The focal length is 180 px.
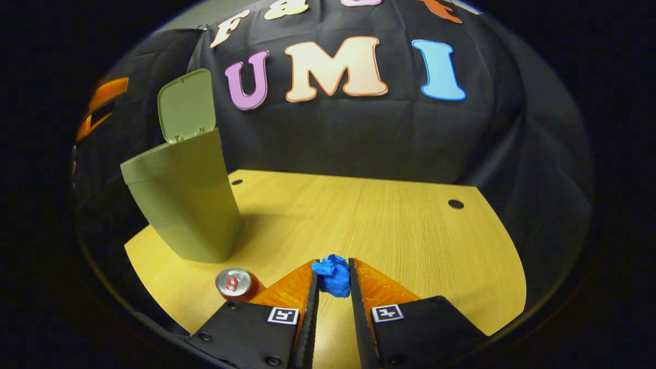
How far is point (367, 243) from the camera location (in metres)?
0.384

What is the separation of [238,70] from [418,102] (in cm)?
78.6

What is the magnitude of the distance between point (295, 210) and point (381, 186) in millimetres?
329

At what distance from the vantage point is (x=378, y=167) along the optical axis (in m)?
0.672

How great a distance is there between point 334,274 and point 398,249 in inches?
11.60

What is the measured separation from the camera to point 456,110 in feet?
1.530

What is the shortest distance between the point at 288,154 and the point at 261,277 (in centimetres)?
57.8

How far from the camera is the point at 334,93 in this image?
573 mm

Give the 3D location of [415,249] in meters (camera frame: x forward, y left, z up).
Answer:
(0.343, -0.203, -0.172)

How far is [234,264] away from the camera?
12.73 inches

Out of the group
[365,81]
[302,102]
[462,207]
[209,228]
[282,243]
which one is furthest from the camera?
[302,102]

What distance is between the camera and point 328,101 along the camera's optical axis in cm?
59.3

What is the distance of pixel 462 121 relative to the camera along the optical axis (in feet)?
1.556

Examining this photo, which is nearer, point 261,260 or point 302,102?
point 261,260

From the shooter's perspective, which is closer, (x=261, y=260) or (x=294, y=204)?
(x=261, y=260)

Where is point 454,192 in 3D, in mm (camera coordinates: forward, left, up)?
(557, -496, -35)

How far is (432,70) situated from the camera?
0.424 m

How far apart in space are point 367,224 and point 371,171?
307 mm

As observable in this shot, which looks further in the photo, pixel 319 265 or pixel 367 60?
pixel 367 60

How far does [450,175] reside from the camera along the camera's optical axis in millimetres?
593

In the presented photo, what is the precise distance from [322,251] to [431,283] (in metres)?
0.255

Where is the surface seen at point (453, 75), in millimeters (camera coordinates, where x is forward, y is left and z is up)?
(401, -466, 464)

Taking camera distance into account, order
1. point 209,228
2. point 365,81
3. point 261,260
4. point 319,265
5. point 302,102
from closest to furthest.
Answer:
point 319,265
point 209,228
point 261,260
point 365,81
point 302,102
